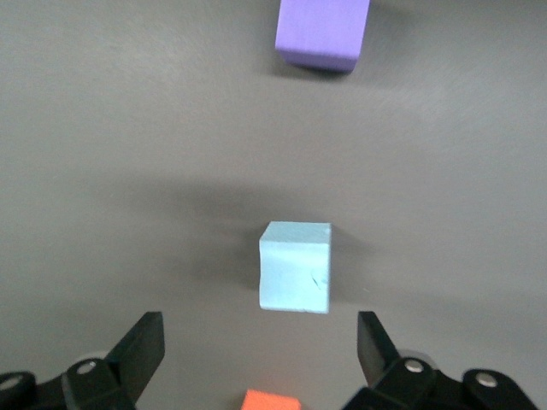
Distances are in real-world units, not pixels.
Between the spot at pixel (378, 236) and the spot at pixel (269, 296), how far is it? 121 mm
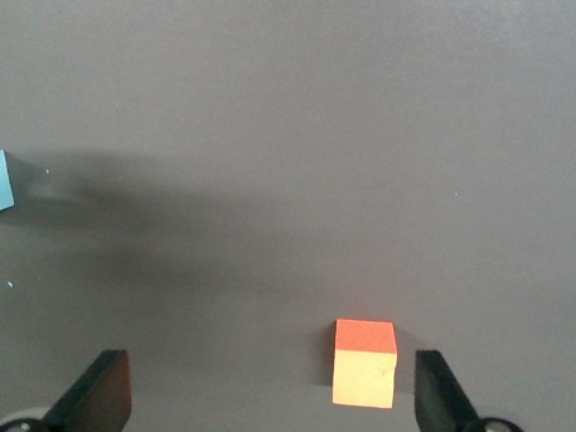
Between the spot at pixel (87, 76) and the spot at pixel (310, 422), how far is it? 453 mm
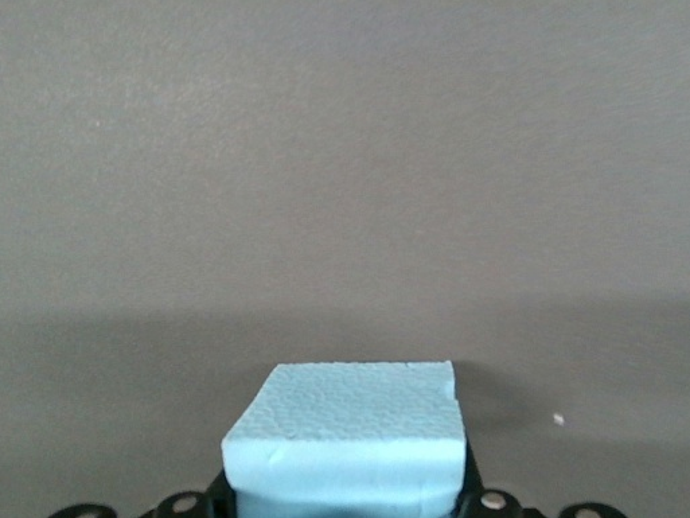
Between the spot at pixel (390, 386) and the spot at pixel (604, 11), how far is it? 136 mm
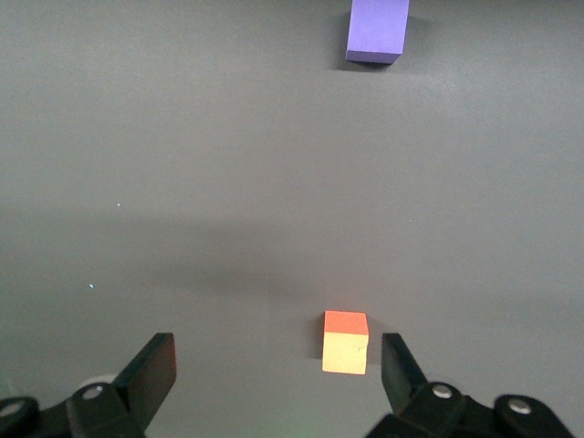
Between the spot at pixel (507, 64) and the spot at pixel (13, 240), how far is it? 762 mm
